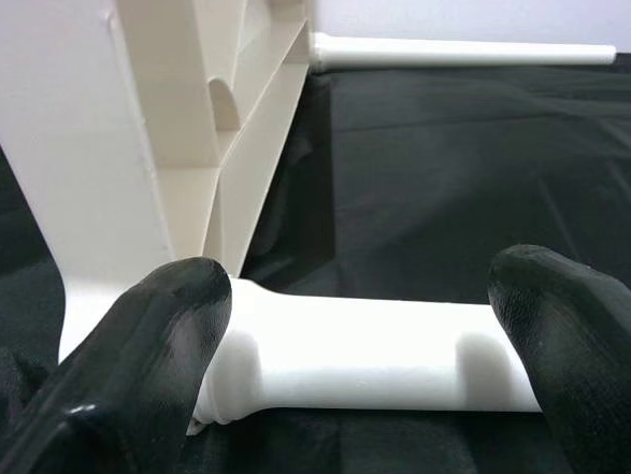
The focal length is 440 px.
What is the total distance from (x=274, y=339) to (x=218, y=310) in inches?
1.99

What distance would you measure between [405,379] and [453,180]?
0.211 metres

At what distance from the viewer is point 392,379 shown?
0.459 feet

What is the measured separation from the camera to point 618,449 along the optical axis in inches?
2.39

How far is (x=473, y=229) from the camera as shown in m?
0.265

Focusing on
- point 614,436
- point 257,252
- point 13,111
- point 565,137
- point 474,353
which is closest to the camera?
point 614,436

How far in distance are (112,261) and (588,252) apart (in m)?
0.243

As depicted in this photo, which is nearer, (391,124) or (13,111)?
(13,111)

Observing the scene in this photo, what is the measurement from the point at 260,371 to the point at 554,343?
89 mm

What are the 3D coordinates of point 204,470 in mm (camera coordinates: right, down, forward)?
(-37, 79, 147)

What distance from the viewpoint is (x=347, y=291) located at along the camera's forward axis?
217 millimetres

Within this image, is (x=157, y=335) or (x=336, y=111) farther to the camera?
(x=336, y=111)

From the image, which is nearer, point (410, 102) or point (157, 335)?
point (157, 335)

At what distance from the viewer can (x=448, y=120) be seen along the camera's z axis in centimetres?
41.8

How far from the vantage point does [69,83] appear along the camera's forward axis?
95 mm

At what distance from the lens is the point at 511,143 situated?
372 mm

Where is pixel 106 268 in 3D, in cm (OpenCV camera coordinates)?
(-5.8, 0.9, 12.3)

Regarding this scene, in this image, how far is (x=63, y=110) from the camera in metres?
0.098

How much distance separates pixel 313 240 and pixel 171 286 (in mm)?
182

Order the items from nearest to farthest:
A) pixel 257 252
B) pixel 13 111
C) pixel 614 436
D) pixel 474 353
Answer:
pixel 614 436 → pixel 13 111 → pixel 474 353 → pixel 257 252

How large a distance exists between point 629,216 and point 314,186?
0.678 feet

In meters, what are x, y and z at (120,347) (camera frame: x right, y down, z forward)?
(-0.028, 0.016, 0.063)

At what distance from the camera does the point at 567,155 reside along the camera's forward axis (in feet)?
1.150
